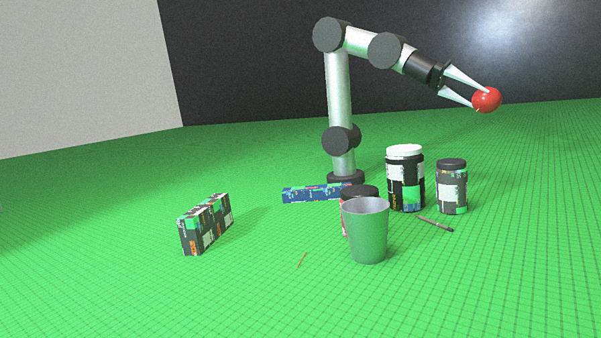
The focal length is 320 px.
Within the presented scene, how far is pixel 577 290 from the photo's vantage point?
440mm

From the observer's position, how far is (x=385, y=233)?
1.829ft

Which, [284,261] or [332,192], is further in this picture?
[332,192]

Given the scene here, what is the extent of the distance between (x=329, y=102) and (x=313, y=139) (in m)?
1.149

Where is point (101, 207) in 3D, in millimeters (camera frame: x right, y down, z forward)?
(-709, 137, 1152)

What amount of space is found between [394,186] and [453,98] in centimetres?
30.9

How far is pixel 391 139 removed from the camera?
1.764 m

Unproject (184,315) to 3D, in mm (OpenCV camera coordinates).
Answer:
(-178, 224, 494)

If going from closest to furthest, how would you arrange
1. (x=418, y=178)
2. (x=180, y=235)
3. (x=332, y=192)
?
(x=180, y=235) < (x=418, y=178) < (x=332, y=192)

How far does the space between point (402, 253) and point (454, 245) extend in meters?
0.099

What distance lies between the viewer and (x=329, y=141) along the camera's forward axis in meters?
0.999

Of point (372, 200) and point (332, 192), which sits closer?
point (372, 200)

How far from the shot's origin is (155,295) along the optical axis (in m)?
0.558

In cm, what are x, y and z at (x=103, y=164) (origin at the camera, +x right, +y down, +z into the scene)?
(-134.6, -3.0, 220.9)

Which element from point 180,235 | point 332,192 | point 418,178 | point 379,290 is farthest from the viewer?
point 332,192

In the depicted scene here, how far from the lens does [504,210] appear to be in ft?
2.329

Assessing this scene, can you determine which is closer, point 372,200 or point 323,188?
point 372,200

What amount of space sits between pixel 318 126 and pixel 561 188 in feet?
7.074

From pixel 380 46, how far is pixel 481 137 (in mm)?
899

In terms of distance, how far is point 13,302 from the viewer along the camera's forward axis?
596 millimetres

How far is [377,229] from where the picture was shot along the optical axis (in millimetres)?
544

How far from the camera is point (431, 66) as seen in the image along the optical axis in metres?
0.830

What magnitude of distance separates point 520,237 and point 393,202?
260 millimetres
